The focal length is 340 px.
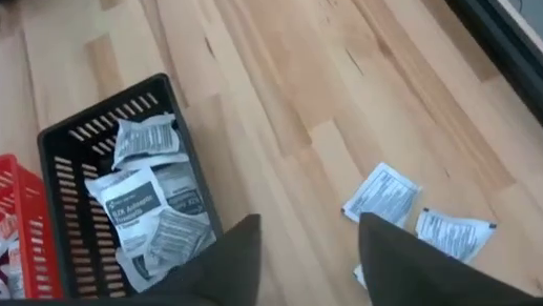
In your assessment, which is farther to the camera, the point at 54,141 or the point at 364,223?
the point at 54,141

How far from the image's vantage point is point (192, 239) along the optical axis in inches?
9.25

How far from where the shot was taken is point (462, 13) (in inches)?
10.93

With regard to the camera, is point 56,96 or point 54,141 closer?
point 54,141

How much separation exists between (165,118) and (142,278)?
124mm

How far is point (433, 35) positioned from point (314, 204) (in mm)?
171

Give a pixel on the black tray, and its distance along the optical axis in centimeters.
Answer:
(121,219), 24.4 centimeters

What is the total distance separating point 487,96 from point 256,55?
0.631 feet

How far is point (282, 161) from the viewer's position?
27.3 cm

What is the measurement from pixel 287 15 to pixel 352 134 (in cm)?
13.3

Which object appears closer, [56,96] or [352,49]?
[352,49]

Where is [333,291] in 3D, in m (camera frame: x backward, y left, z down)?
(-0.233, -0.044, 0.097)

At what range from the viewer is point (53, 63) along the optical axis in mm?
365

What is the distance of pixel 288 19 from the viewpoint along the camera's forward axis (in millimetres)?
319

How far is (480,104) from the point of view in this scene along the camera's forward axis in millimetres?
253

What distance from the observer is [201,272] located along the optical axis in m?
0.064

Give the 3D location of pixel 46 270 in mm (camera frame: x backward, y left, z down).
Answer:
(-242, 160, 84)

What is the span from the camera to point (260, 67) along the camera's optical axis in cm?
30.7
